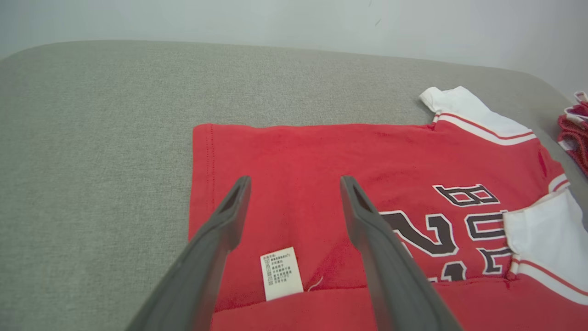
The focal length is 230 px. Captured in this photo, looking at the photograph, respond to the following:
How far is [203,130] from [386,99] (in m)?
0.228

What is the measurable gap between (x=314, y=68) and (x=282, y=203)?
0.217 metres

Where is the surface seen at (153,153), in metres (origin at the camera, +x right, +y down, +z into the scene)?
(-0.126, -0.004, 0.202)

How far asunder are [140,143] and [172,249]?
10.7cm

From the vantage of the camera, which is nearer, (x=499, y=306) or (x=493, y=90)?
(x=499, y=306)

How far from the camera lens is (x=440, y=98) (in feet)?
0.915

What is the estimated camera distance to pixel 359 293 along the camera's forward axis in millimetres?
151

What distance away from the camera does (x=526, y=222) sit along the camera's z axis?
20.6cm

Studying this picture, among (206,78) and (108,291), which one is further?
(206,78)

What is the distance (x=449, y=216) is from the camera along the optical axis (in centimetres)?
20.0

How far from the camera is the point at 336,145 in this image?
9.00 inches

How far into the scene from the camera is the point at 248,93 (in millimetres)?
265

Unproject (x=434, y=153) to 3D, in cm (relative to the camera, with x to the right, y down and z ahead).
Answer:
(15.7, -0.5, 24.3)

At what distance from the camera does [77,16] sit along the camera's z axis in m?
0.413

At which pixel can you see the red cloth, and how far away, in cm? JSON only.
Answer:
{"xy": [321, 156], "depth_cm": 21.8}

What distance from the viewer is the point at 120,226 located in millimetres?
166

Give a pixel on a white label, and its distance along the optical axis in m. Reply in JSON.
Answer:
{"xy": [281, 272], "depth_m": 0.158}

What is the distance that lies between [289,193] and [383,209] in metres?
0.084
